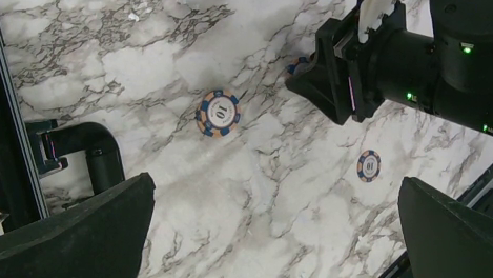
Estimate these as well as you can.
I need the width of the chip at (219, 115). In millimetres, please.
41 millimetres
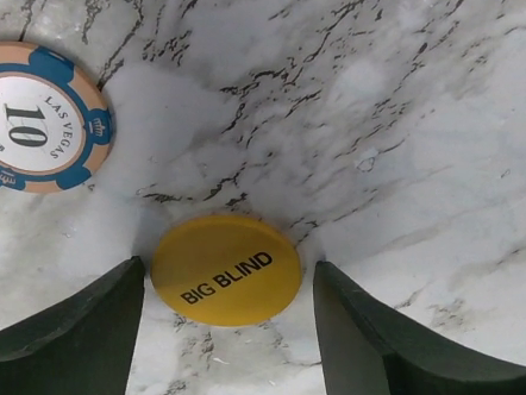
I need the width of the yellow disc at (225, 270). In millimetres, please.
47 millimetres
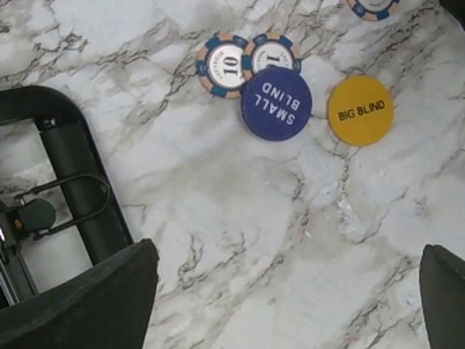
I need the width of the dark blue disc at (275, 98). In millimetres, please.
47 millimetres
